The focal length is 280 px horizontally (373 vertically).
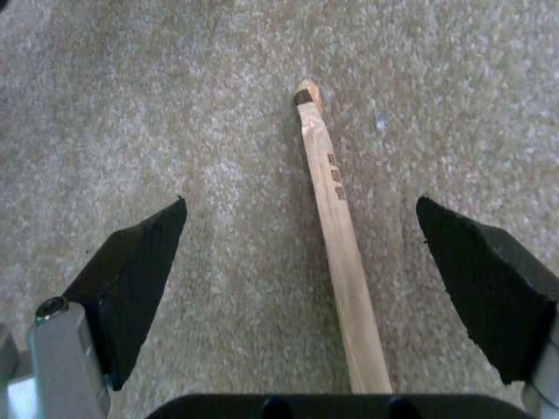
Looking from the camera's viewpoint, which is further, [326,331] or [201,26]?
[201,26]

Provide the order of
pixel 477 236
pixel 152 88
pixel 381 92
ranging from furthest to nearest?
pixel 152 88, pixel 381 92, pixel 477 236

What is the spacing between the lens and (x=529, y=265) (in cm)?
7.7

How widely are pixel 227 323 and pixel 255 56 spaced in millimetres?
126

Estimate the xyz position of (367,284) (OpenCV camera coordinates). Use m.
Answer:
(0.041, 0.027, 0.134)

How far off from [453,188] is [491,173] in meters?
0.018

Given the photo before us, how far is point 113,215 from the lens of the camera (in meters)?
0.174

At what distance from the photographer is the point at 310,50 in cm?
17.7

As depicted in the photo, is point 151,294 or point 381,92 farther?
point 381,92

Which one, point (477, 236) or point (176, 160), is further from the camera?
point (176, 160)

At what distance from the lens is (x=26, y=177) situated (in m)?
0.196

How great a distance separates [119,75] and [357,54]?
0.551 feet

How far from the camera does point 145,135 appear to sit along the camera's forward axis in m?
0.185

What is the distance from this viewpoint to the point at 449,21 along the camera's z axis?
0.529 ft

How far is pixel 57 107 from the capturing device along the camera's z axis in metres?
0.208

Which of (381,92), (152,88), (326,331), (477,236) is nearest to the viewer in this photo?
(477,236)

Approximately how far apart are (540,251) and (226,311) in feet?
0.479

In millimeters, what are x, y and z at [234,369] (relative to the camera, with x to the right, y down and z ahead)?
(-23, 58, 136)

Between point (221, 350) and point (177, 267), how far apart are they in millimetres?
43

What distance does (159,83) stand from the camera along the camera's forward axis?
0.637 ft

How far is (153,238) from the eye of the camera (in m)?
0.093

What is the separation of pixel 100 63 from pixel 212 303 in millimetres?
170

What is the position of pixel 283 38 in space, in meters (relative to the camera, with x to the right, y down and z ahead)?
(0.001, -0.084, 0.183)
